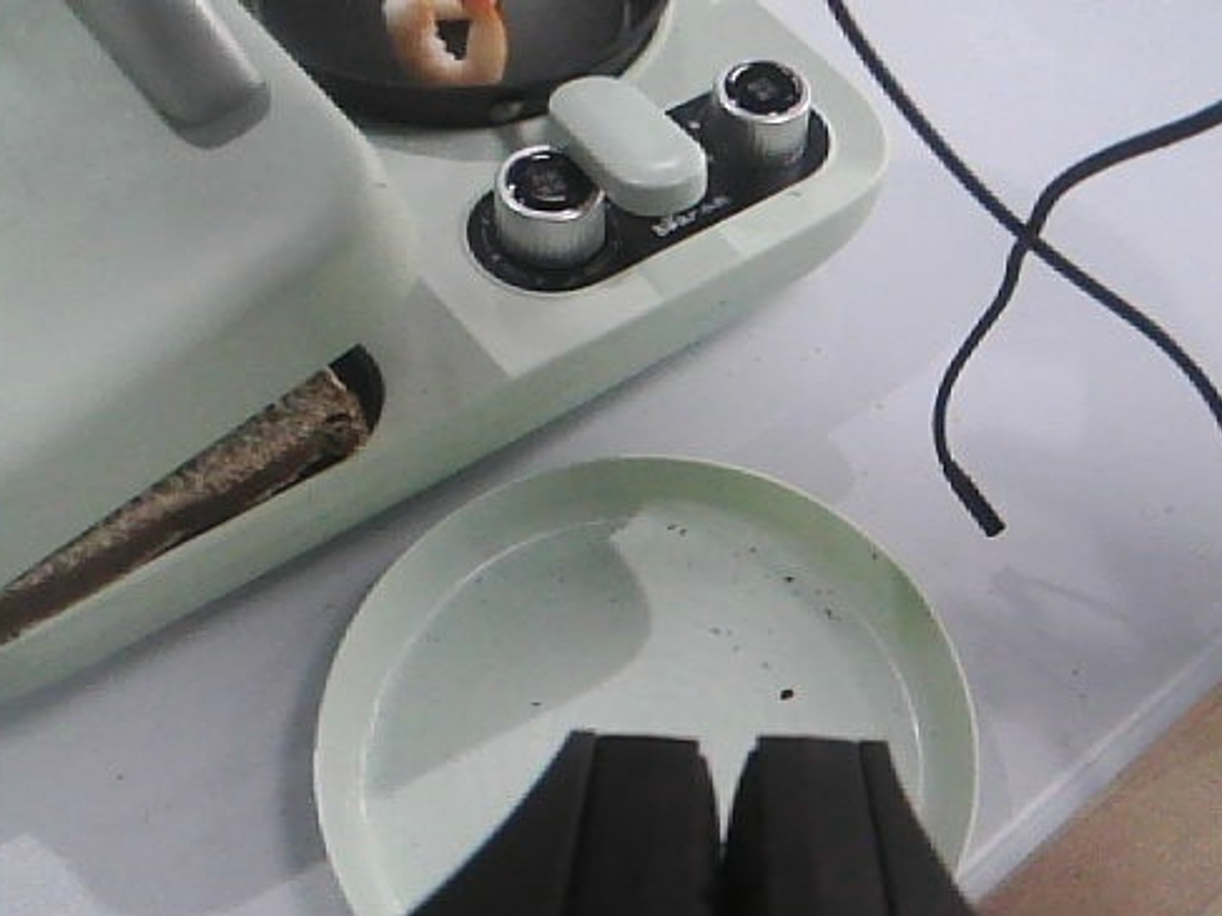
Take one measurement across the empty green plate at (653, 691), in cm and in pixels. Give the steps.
Actual size: about 18.2 cm
Opposite edges: (321, 717), (946, 639)
Apparent size = sqrt((946 - 321)^2 + (717 - 639)^2) = 630 px
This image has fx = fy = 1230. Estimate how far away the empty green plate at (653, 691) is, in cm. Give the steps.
Depth = focal length * actual size / apparent size = 1230 * 18.2 / 630 = 35.5 cm
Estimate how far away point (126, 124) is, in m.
0.294
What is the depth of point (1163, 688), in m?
0.396
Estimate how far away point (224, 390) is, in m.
0.288
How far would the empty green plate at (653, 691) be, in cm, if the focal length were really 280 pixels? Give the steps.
Depth = focal length * actual size / apparent size = 280 * 18.2 / 630 = 8.1 cm
